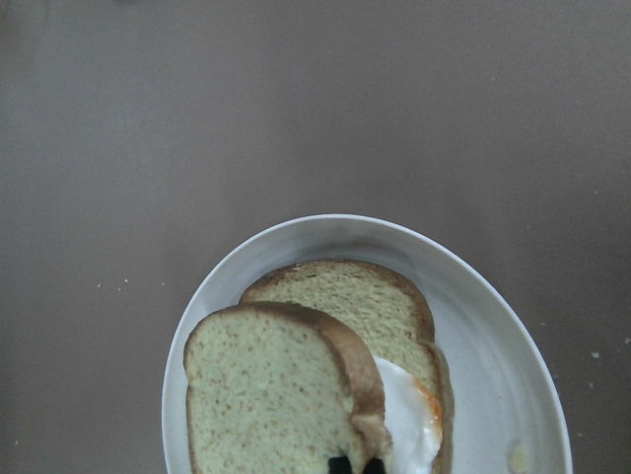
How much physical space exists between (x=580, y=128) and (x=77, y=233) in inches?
13.28

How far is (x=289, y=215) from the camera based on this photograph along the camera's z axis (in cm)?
26.2

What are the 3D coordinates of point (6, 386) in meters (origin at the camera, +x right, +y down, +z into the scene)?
(-0.256, 0.125, 0.375)

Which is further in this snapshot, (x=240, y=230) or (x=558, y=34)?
(x=240, y=230)

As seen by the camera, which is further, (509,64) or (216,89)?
(216,89)

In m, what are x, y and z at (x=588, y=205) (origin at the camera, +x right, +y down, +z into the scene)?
(0.115, -0.013, 0.194)

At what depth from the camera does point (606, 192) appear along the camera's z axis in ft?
0.627

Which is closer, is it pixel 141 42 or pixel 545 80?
pixel 545 80

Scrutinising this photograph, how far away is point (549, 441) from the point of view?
0.179 meters

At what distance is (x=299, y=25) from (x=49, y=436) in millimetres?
344

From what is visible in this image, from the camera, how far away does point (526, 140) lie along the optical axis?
0.681 ft

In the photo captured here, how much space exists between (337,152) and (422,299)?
0.094 m

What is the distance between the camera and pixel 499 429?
0.196 m

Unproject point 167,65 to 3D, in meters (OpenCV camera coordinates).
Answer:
(-0.105, -0.119, 0.320)

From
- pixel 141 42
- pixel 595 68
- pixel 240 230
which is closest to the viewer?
pixel 595 68

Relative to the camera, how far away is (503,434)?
195mm

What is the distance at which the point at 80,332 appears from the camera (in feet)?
1.106

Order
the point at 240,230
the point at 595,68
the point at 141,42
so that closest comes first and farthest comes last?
1. the point at 595,68
2. the point at 240,230
3. the point at 141,42

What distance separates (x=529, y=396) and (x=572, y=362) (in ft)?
0.080

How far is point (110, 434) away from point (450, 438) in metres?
0.234

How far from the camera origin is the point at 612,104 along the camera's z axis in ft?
0.633

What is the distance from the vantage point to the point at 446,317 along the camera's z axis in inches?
8.25

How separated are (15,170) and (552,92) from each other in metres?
0.417
